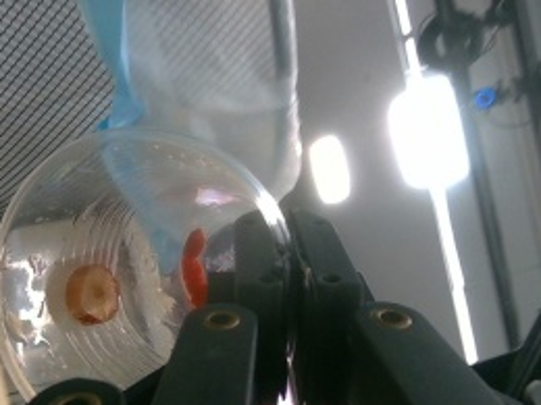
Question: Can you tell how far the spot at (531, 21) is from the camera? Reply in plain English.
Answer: The camera is 2.35 m from the spot at (531, 21).

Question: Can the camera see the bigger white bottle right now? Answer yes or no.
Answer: No

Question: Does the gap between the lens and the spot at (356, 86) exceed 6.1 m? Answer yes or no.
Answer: No

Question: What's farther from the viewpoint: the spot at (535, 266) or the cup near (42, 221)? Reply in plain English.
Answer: The spot at (535, 266) is further.

